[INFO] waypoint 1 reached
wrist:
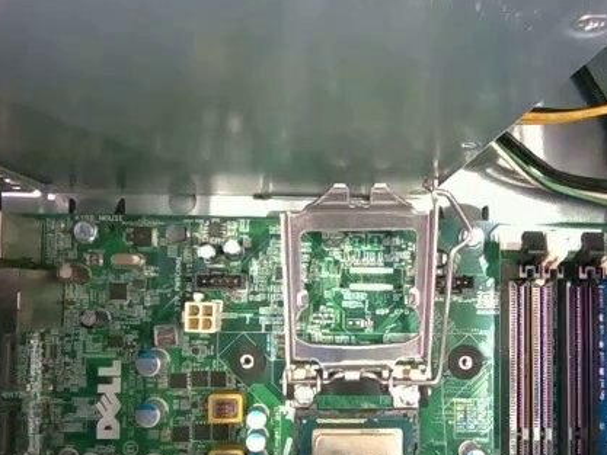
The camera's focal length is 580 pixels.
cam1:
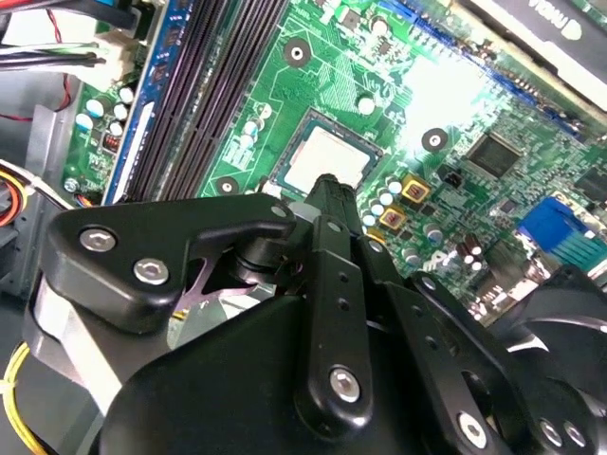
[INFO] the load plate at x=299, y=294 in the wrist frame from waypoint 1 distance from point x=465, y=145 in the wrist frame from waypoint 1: 7.9 cm.
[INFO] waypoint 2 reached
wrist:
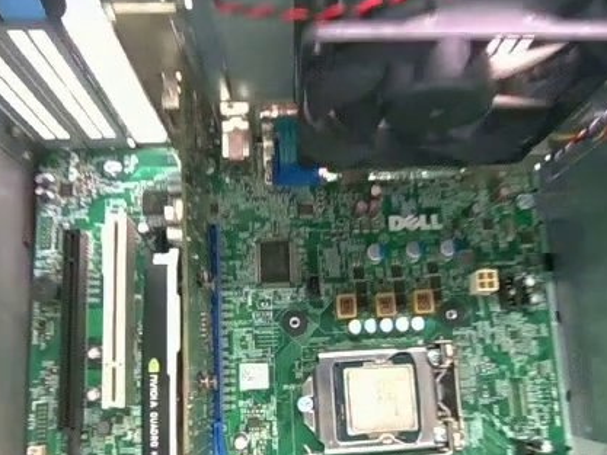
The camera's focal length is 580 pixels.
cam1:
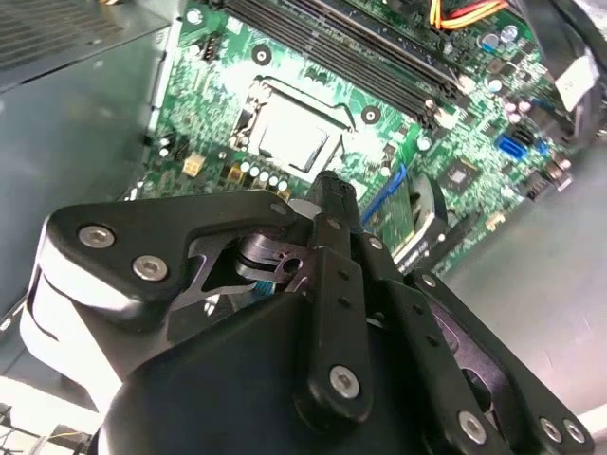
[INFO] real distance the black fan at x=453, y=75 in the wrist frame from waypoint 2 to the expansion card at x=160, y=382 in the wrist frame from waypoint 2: 13.7 cm.
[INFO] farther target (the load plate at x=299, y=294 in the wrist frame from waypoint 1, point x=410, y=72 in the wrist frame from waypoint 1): The load plate at x=299, y=294 in the wrist frame from waypoint 1.
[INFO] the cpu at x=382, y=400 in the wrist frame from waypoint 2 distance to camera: 25.5 cm.
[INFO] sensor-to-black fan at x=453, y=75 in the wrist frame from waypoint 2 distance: 17.6 cm.
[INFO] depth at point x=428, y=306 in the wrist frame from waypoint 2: 26.9 cm.
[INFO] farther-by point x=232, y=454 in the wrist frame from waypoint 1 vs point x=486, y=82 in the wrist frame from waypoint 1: 8.8 cm.
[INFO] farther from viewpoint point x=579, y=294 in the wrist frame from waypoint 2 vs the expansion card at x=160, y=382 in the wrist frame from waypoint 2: Point x=579, y=294 in the wrist frame from waypoint 2.
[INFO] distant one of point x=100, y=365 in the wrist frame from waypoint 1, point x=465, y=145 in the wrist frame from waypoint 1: Point x=100, y=365 in the wrist frame from waypoint 1.
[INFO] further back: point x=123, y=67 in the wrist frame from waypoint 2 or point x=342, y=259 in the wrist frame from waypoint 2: Point x=342, y=259 in the wrist frame from waypoint 2.
